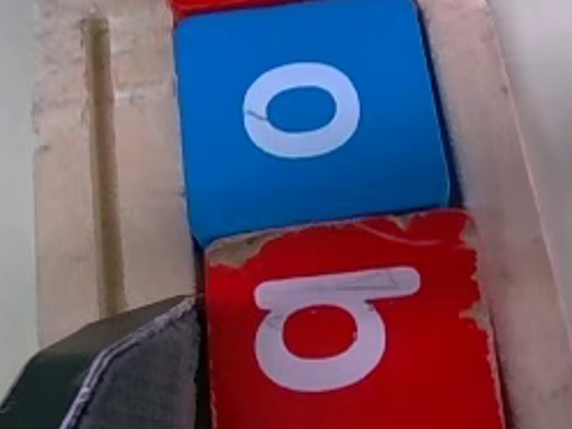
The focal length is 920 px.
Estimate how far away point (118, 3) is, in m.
0.118
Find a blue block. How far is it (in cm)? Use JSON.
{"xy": [310, 121], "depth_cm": 10.8}
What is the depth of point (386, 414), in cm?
9.5
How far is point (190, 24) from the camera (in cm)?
11.4
